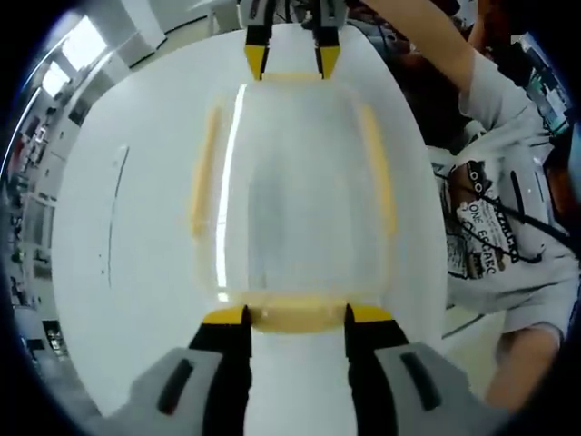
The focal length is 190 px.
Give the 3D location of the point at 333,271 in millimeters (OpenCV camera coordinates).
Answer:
(37, 52, 176)

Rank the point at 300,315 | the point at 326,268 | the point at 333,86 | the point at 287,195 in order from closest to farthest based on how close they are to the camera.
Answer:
1. the point at 300,315
2. the point at 326,268
3. the point at 287,195
4. the point at 333,86

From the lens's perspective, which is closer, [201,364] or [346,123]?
[201,364]

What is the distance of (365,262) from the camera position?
0.179m

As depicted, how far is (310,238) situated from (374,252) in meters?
0.068

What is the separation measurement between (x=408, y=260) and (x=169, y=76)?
2.109 feet

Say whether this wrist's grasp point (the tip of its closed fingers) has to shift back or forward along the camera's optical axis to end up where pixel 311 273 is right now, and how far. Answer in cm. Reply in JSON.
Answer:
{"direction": "forward", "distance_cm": 5.1}

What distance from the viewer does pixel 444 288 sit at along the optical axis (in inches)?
7.59

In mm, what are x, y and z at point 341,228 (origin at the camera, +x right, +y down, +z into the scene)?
(47, 11, 187)

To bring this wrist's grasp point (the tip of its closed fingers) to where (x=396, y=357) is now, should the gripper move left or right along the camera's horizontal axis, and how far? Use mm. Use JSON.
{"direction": "right", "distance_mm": 39}

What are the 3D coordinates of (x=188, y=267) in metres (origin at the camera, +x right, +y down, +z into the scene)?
(-0.137, 0.065, 0.215)

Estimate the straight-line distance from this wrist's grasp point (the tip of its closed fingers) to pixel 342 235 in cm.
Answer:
8.5

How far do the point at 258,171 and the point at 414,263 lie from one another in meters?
0.223

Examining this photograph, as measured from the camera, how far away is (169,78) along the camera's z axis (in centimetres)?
31.4

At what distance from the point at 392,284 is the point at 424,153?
202 millimetres

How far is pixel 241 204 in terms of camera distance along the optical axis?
19.5 centimetres

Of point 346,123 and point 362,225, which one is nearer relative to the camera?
point 362,225

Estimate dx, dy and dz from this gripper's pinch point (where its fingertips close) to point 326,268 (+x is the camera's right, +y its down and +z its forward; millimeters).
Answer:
(33, -2, 52)

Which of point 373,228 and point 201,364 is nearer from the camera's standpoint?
point 201,364

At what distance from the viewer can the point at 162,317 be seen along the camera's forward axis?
0.199 meters

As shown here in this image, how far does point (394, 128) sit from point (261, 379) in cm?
40.5

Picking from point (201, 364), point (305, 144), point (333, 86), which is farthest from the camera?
point (333, 86)

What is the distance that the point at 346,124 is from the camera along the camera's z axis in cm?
24.7

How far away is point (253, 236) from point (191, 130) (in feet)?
0.731

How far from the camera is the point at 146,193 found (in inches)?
9.50

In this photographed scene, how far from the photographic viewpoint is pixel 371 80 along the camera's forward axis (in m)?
0.274

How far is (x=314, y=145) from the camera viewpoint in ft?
0.786
